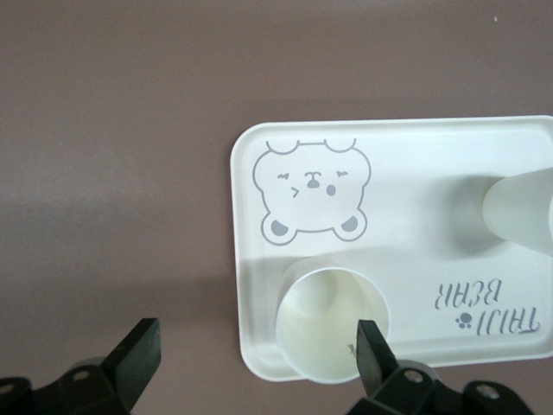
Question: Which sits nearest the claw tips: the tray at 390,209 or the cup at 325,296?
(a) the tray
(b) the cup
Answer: b

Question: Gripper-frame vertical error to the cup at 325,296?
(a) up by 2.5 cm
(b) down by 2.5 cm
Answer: b

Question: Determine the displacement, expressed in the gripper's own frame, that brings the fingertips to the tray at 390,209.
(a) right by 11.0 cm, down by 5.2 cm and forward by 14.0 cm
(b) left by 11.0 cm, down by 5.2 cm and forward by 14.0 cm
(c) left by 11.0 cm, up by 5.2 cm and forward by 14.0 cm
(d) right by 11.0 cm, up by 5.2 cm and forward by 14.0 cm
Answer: d

